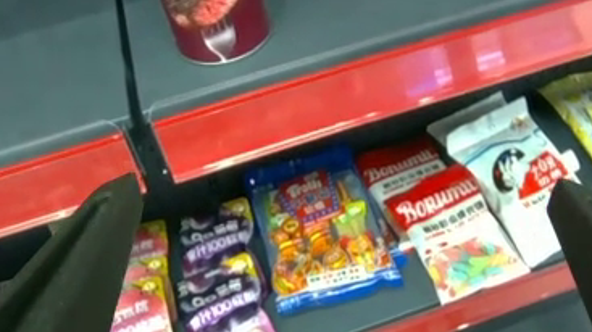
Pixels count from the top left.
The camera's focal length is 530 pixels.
the spot at x=273, y=145 camera range (metres) = 0.340
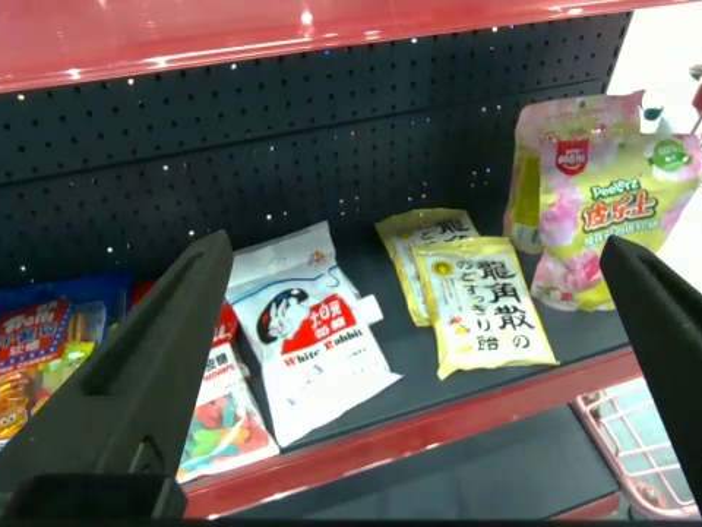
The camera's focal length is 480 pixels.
the spot at x=375, y=258 camera range (metres) = 0.643
